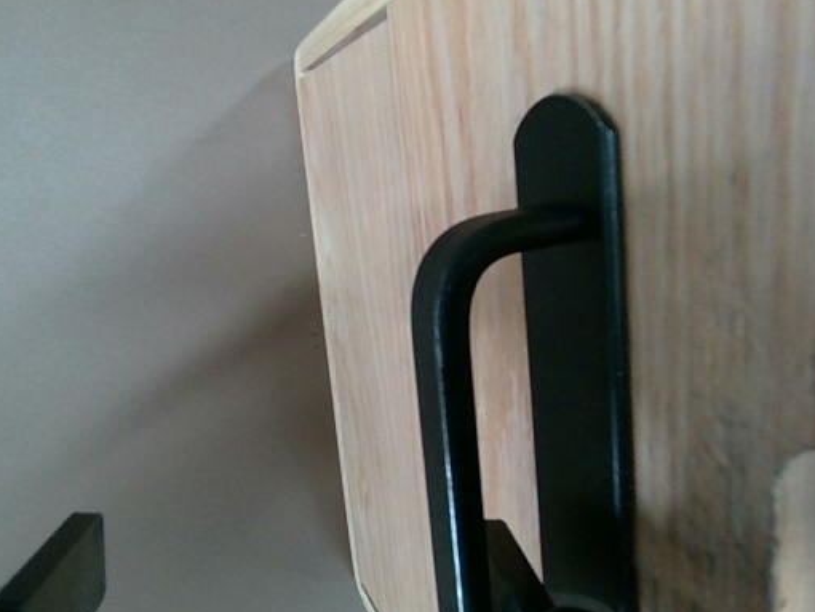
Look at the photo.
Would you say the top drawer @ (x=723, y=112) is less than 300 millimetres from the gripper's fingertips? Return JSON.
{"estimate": true}
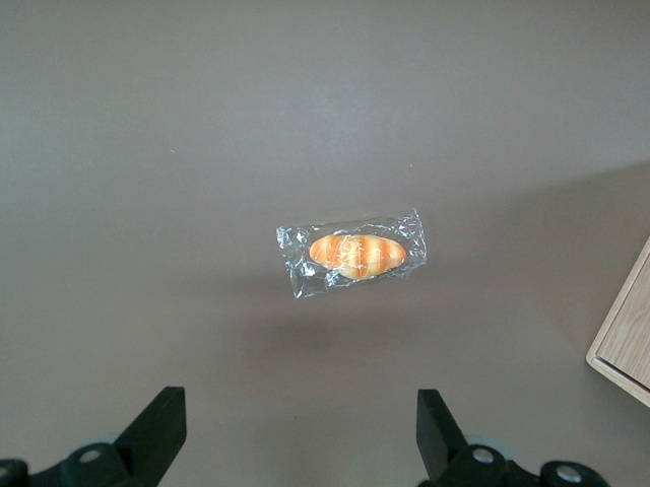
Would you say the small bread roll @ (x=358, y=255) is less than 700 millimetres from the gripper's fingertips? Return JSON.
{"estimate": true}
